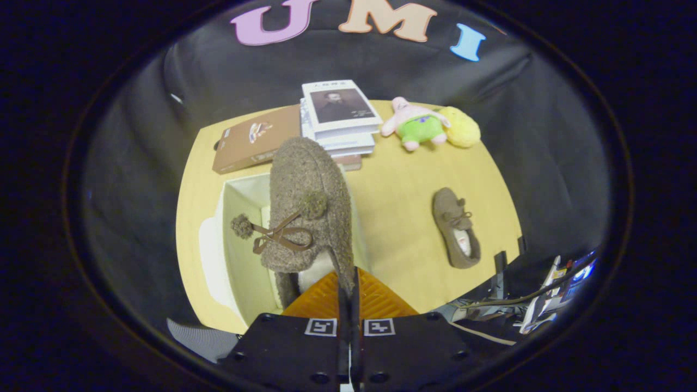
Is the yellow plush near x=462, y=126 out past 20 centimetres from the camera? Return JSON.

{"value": true}

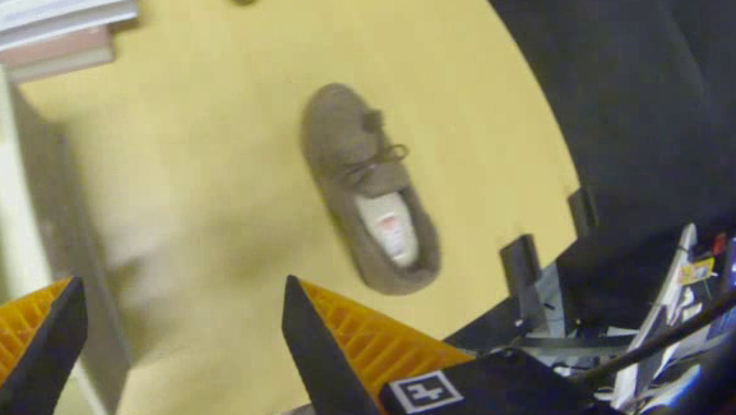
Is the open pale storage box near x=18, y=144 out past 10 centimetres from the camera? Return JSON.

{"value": true}

